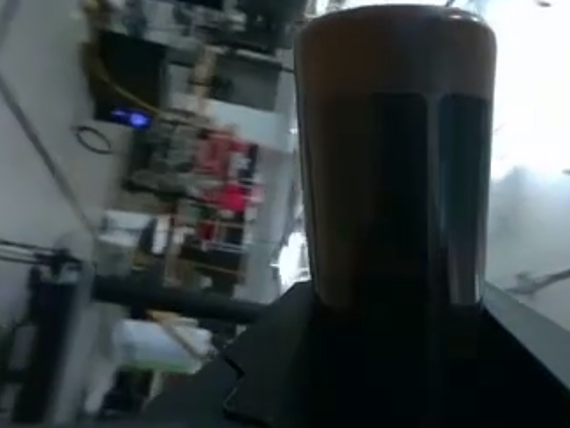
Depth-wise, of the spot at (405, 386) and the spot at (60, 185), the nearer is the spot at (405, 386).
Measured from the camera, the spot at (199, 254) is 17.4 feet away.
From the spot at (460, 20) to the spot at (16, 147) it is 12.2 feet.
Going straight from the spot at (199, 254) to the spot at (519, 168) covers 9.9 feet.
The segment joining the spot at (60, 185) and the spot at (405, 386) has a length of 15.1 feet.
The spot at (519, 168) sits 11.0 feet from the camera.
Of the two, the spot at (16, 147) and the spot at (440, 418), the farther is the spot at (16, 147).
